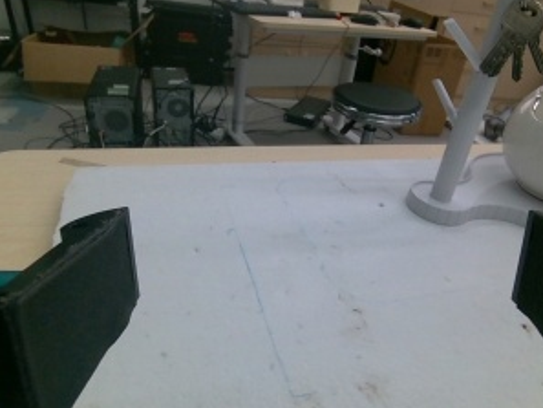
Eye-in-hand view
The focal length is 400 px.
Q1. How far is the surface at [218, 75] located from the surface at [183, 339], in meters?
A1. about 2.71 metres

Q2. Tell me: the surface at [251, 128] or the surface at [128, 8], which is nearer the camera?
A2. the surface at [251, 128]

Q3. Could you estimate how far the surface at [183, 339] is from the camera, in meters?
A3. about 0.23 metres

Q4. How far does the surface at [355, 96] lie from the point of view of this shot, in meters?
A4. about 1.35 metres

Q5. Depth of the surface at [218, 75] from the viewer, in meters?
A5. about 2.74 metres

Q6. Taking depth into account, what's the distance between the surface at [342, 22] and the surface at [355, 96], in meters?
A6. about 0.51 metres

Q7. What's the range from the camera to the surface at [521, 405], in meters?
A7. about 0.21 metres

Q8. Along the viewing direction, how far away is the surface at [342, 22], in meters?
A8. about 1.67 metres

